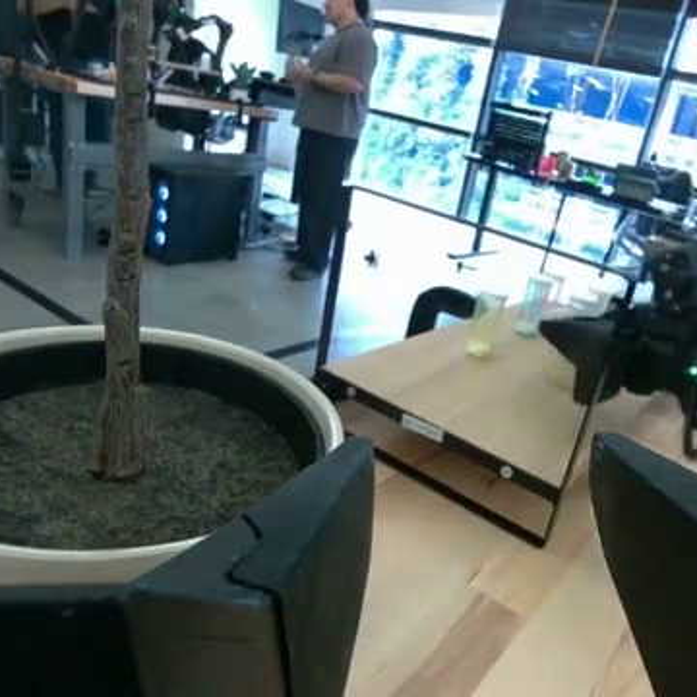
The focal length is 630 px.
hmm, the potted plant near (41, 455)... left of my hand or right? left
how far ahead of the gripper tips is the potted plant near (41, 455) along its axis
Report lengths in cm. 6.6
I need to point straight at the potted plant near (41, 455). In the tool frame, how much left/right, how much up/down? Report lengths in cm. 12.4 left and 3.6 down
